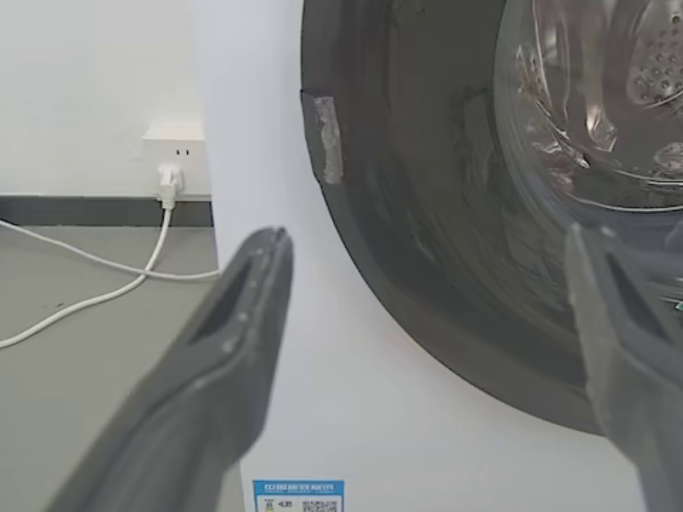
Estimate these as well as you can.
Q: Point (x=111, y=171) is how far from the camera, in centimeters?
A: Roughly 113.5 cm
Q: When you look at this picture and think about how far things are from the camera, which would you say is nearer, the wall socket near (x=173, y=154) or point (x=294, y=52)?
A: Point (x=294, y=52)
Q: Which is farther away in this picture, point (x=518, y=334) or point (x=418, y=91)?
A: Point (x=518, y=334)
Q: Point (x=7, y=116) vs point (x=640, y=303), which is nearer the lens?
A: Point (x=640, y=303)
